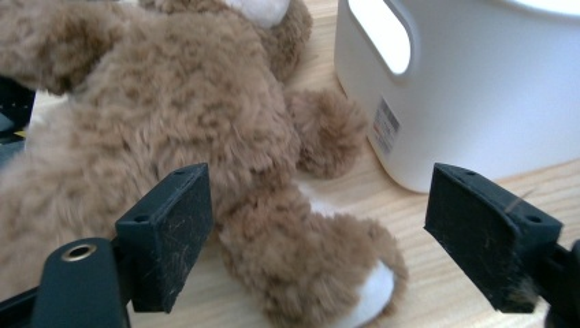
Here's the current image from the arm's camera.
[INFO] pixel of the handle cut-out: (385,33)
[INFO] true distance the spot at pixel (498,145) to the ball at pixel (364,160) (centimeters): Not in the image
